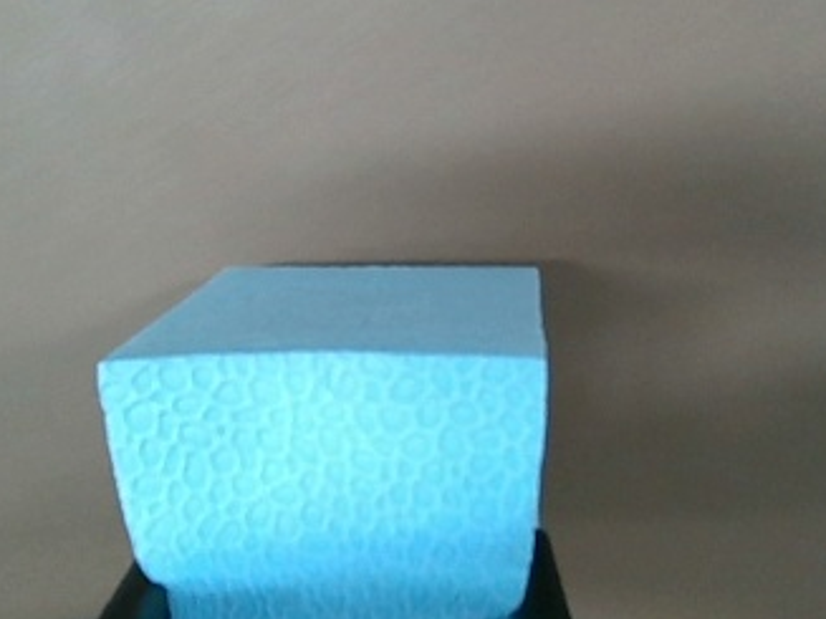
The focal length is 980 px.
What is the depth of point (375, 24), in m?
0.19
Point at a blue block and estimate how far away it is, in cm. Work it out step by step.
Pixel: (327, 428)
Edges: (127, 522), (536, 522)
Apparent size = 536 - 127 = 409 px
True size: about 5.6 cm
Distance from the camera = focal length * true size / apparent size = 980 * 5.6 / 409 = 13.4 cm
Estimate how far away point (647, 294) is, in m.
0.20
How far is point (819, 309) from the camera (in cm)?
19.4
